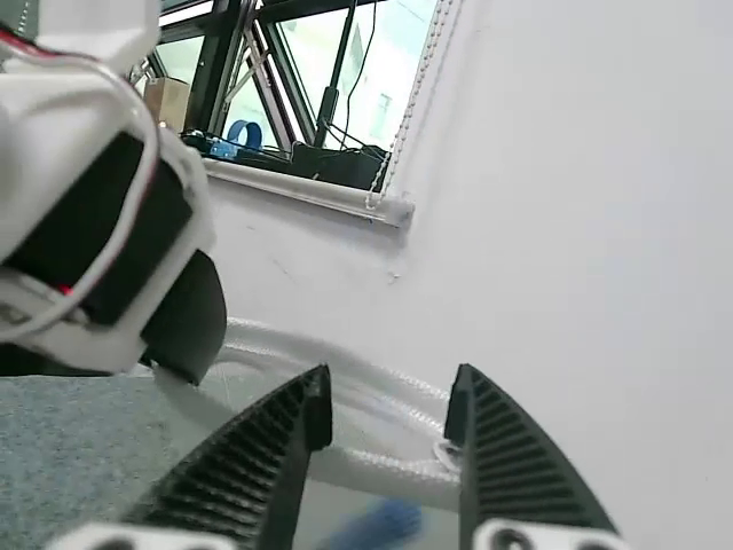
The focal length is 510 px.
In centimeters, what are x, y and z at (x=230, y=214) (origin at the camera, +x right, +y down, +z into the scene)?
(-23.3, -9.7, 82.6)

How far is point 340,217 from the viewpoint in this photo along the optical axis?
0.661 metres

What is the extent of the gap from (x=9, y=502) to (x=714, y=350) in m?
0.480

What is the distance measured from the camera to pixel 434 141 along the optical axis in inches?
22.18

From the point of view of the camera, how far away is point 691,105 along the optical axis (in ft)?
1.289

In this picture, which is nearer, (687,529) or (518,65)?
(687,529)

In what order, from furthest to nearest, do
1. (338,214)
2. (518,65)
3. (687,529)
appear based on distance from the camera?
(338,214) → (518,65) → (687,529)

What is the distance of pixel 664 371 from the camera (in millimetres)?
396

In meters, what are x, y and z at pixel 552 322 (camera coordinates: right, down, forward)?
(0.156, 0.041, 0.459)

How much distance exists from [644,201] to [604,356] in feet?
0.426

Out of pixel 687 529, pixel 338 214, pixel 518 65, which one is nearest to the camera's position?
pixel 687 529

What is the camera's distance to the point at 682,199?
0.395 metres

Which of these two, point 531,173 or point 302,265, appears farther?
point 302,265

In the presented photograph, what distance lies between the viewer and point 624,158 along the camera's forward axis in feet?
1.396

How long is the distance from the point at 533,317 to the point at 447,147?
0.204 m

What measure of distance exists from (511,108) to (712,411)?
31.0 cm

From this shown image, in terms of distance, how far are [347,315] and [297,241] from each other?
14.5 centimetres

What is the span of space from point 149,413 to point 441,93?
0.430 meters

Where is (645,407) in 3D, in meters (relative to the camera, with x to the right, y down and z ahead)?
(0.209, 0.102, 0.404)

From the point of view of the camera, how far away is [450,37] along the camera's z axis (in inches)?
21.78

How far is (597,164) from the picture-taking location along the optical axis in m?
0.440

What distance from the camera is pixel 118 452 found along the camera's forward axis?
1.290 feet
